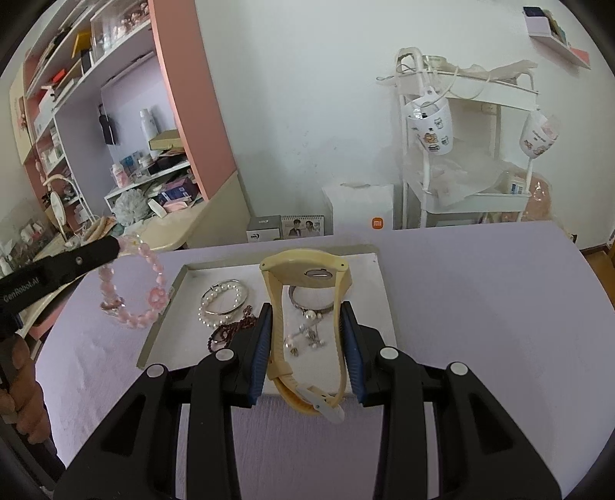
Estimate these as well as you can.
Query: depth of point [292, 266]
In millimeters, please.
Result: 116
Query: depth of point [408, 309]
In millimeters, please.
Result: 244
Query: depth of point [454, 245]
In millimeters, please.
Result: 303
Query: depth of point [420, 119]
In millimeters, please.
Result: 350
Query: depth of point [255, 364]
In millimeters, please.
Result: 75
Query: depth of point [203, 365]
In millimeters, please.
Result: 69
